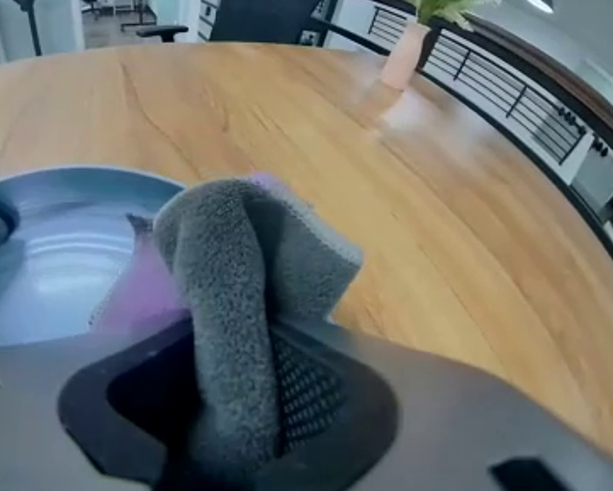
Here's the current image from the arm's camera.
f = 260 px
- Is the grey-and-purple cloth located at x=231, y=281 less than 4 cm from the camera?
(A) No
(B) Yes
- A
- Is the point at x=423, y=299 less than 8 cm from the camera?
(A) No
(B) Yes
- A
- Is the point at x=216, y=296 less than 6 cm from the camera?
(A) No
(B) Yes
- A
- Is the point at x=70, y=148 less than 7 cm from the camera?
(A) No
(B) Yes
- A
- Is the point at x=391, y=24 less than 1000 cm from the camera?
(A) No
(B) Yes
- B
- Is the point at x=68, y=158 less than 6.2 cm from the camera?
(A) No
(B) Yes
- A
